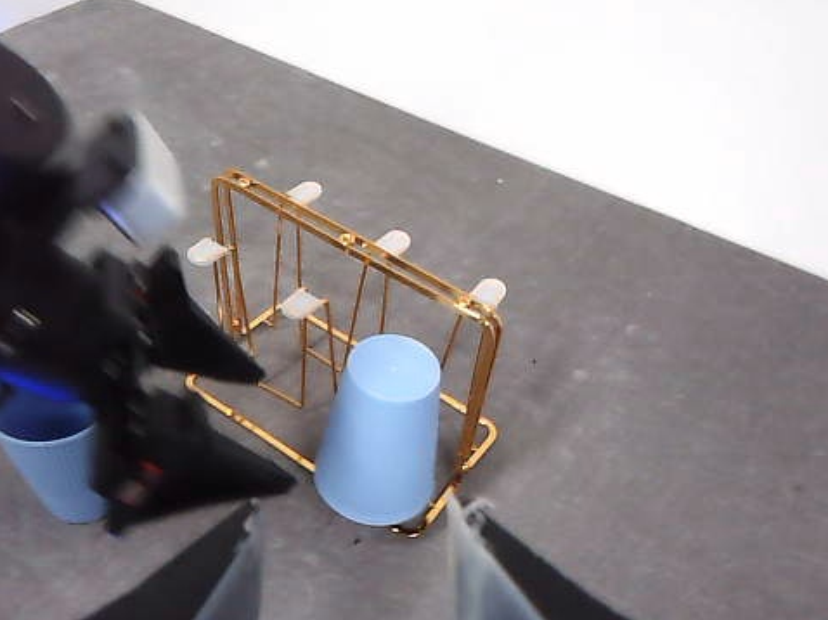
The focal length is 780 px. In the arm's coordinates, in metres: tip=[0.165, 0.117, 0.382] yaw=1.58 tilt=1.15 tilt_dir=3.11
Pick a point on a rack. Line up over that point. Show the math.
Rack: pixel (262, 191)
Spot straight below the gripper: below the picture
Error right in the picture ≈ -0.053 m
Error up in the picture ≈ 0.385 m
Picture right, in the arm's axes = (cos(yaw), sin(yaw)) = (cos(1.58), sin(1.58)) = (-0.009, 1.000)
Picture up, in the arm's axes = (-sin(yaw), cos(yaw)) = (-1.000, -0.009)
Move = error right × picture right + error up × picture up = -0.053 × (-0.009, 1.000) + 0.385 × (-1.000, -0.009) = (-0.385, -0.056) m
New position = tip + move = (0.165, 0.117) + (-0.385, -0.056) = (-0.220, 0.061) m
Distance to move = √((-0.385)² + (-0.056)²) = 0.389 m
Lined up before moving (within 0.02 m)? 0.389 ≥ 0.02, so no
